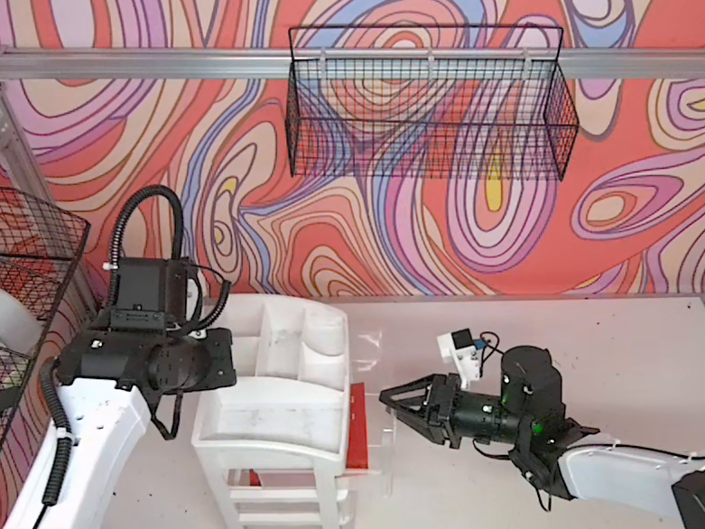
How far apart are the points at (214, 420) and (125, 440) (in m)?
0.29
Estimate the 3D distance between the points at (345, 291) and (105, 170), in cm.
45.6
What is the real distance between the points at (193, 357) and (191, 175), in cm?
51.0
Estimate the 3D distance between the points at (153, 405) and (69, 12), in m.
0.63
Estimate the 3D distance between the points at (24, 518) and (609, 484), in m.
0.51
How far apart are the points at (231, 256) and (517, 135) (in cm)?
53.4
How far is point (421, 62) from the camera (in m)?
0.89
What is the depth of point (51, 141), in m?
1.01
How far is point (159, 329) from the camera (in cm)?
59.9
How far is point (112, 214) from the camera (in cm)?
112.2
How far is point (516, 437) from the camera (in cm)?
75.5
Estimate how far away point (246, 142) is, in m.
1.03
